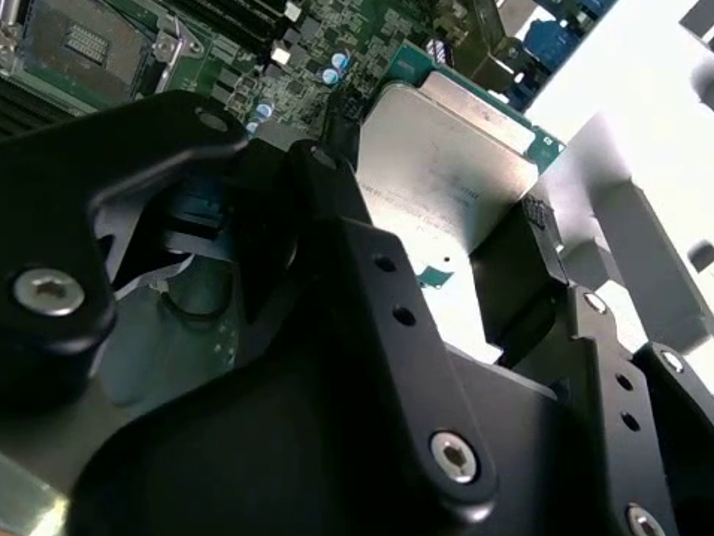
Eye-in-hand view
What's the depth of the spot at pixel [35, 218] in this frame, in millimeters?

73

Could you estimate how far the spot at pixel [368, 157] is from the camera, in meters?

0.142

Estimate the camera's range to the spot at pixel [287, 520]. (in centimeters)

6.2

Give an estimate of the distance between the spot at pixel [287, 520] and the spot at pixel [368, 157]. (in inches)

3.8

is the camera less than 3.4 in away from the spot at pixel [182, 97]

no

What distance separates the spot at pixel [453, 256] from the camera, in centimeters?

15.9

